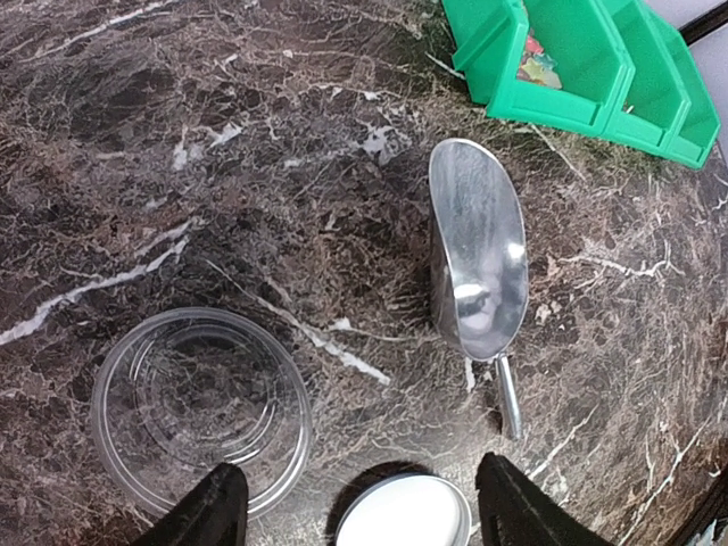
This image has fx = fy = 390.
(1) Sideways distance, fingertips to the metal scoop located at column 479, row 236?
Options: right 0.06 meters | left 0.06 meters
Solution: right 0.06 meters
(2) What advance is still needed to bring the fingertips level with the metal scoop?
Options: 0.21 meters | 0.12 meters
Solution: 0.12 meters
